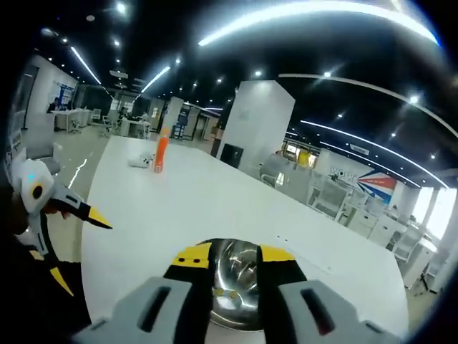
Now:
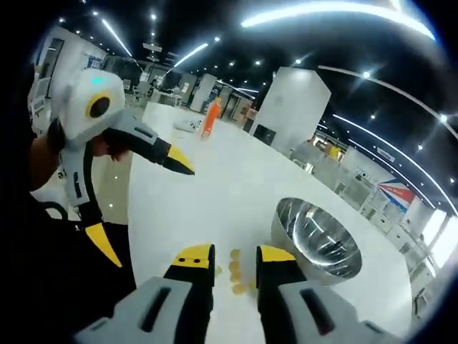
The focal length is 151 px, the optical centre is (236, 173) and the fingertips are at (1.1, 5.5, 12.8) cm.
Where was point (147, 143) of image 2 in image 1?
[74, 208]
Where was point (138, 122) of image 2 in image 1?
[68, 190]
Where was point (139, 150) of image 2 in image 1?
[72, 212]
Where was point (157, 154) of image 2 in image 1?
[82, 215]
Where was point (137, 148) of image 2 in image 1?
[70, 210]
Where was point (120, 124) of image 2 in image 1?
[56, 194]
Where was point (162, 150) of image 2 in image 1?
[85, 212]
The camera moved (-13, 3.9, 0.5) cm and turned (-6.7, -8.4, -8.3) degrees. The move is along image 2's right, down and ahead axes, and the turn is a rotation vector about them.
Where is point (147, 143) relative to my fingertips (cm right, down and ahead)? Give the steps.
Match in image 1: (74, 208)
Lens distortion: too large to triangulate
Estimated depth ≈ 15.9 cm
Right of the camera ≈ -10.8 cm
Down from the camera ≈ -3.6 cm
Offset = (right, down, depth) - fingertips = (-10.8, -3.6, 15.9) - (1.1, 5.5, 12.8) = (-11.9, -9.1, 3.1) cm
If I closed now, would that point be between the fingertips? no
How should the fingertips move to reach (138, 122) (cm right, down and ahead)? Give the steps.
Match in image 1: (68, 190)
Lens distortion: too large to triangulate
Estimated depth ≈ 15.5 cm
Right of the camera ≈ -12.5 cm
Down from the camera ≈ -6.5 cm
Offset = (right, down, depth) - fingertips = (-12.5, -6.5, 15.5) - (1.1, 5.5, 12.8) = (-13.6, -12.0, 2.7) cm
If I closed now, would that point be between the fingertips? no
